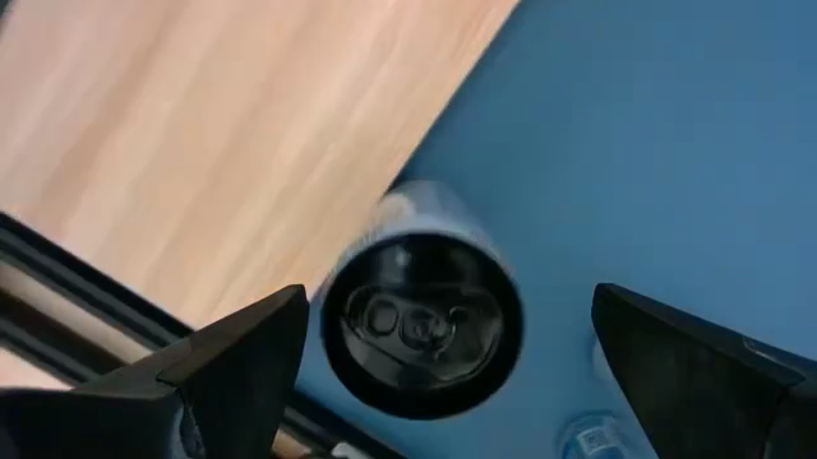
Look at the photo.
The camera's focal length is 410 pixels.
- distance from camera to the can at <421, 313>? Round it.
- Its depth is about 11cm.
